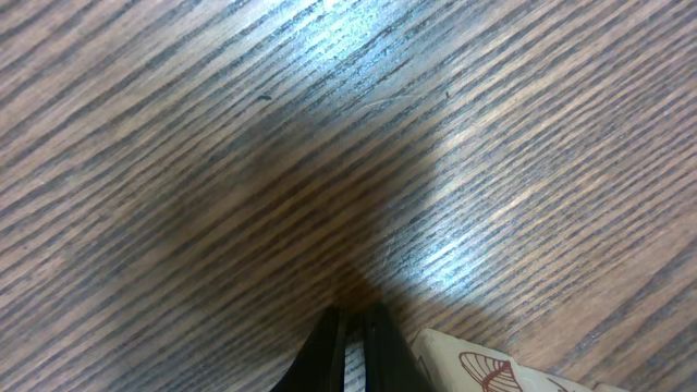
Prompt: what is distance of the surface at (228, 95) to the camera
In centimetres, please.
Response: 8.4 centimetres

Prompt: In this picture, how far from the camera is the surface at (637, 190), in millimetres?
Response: 96 millimetres

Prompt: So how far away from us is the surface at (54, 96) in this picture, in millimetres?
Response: 81 millimetres

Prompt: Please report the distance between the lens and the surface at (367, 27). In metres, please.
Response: 0.083 metres

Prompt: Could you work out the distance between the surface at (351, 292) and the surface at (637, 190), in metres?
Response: 0.083 metres

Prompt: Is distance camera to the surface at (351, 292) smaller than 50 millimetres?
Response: Nope

